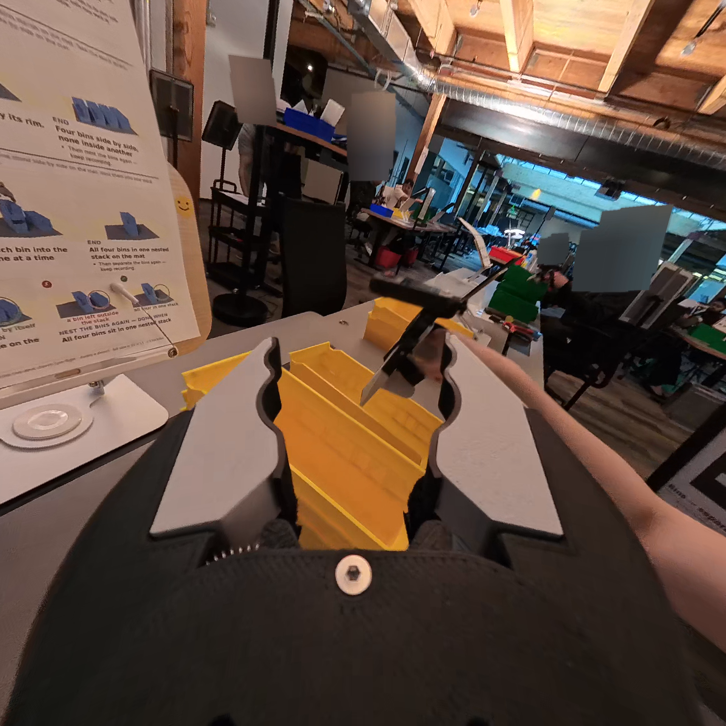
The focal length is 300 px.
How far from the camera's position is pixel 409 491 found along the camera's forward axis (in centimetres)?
34.4

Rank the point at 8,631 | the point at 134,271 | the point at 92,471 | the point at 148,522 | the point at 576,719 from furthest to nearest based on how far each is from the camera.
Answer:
the point at 92,471 > the point at 134,271 > the point at 8,631 > the point at 148,522 > the point at 576,719

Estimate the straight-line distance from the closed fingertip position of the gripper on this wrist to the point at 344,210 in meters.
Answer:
1.291

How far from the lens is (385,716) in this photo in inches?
1.47

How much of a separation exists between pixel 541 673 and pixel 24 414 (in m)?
0.568

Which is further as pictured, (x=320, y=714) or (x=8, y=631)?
(x=8, y=631)

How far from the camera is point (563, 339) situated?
1.988 metres

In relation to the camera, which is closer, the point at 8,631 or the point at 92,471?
the point at 8,631

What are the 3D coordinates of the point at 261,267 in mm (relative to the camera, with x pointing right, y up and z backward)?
(-871, 813, -2604)

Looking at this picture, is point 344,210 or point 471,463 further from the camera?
point 344,210

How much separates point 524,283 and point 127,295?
1.874 m

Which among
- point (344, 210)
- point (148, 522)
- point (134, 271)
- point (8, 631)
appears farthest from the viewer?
point (344, 210)

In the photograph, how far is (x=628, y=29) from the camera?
298.4 centimetres

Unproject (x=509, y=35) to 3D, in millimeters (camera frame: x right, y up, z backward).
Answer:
(1797, 4004, -3727)

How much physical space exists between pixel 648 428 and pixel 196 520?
3.963 m

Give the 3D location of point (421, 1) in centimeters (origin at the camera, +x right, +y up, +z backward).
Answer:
(73.3, 453.9, -382.2)

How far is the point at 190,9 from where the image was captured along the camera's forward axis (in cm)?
200.3

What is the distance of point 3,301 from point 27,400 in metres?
0.087

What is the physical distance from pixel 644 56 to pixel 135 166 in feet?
20.350

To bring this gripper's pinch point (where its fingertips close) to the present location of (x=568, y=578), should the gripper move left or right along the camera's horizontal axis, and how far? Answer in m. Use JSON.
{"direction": "right", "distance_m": 0.036}

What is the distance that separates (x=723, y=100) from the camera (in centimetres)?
346.4

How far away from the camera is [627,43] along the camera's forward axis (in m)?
3.145

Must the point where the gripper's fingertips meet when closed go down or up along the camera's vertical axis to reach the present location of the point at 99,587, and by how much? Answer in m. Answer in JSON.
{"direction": "down", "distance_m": 0.053}

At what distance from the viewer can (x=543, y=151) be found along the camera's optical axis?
196.59 inches

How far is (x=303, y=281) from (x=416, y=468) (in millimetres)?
906

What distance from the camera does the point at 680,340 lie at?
3569 millimetres

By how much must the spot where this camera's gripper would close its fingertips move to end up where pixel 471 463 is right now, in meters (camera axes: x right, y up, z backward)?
(0.027, -0.039, 0.080)
